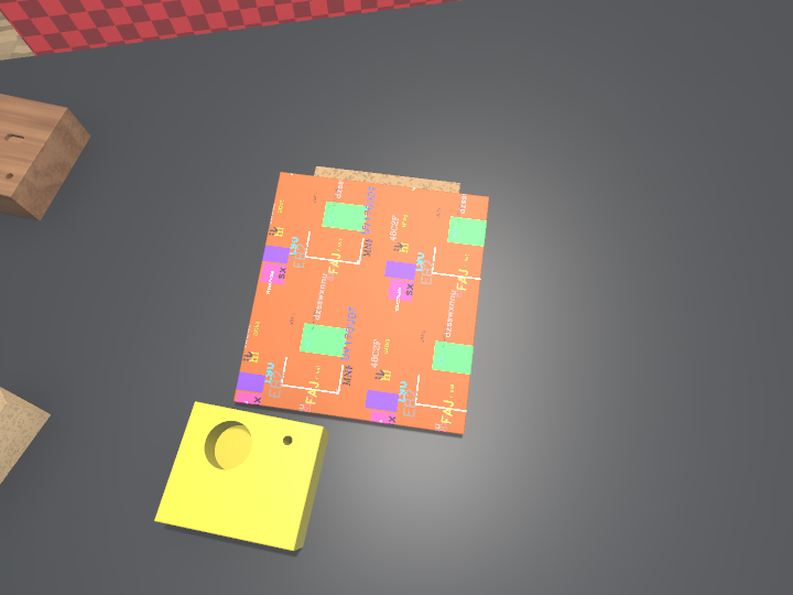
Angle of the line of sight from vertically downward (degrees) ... 23
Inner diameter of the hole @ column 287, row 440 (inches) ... 0.2
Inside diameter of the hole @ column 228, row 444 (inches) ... 1.1
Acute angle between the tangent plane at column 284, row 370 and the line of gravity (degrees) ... 80
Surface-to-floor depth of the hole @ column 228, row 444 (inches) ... 0.7
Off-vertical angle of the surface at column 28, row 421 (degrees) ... 0
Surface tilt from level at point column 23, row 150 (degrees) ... 0
